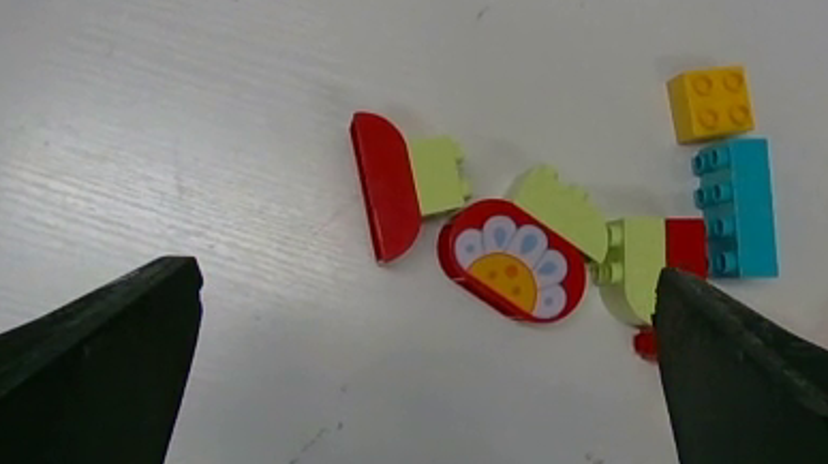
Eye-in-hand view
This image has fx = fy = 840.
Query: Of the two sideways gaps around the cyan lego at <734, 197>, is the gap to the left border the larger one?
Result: Yes.
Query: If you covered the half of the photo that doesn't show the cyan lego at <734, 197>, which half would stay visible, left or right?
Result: Right.
